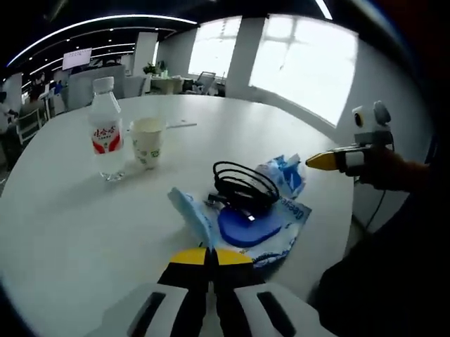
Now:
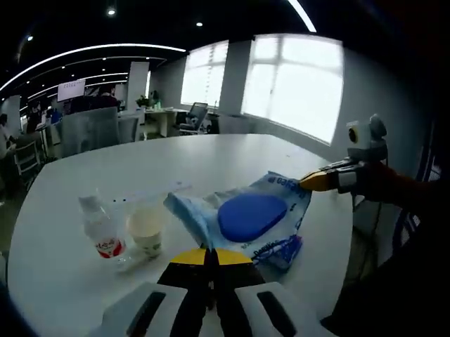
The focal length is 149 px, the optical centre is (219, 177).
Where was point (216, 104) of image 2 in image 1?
[224, 76]
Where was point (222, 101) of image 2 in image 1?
[230, 73]
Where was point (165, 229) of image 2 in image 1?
[167, 149]
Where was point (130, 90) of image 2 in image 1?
[136, 61]
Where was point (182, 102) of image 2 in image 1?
[190, 72]
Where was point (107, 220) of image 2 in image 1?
[114, 105]
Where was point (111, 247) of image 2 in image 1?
[109, 137]
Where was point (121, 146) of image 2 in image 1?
[127, 99]
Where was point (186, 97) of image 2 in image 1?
[194, 68]
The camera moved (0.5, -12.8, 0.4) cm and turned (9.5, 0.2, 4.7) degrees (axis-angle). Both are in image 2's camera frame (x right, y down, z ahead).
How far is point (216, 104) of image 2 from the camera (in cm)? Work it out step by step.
In image 1: (224, 76)
Lens distortion: too large to triangulate
Depth ≈ 318.9 cm
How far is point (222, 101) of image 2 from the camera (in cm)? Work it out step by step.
In image 1: (230, 73)
Lens distortion: too large to triangulate
Depth ≈ 297.3 cm
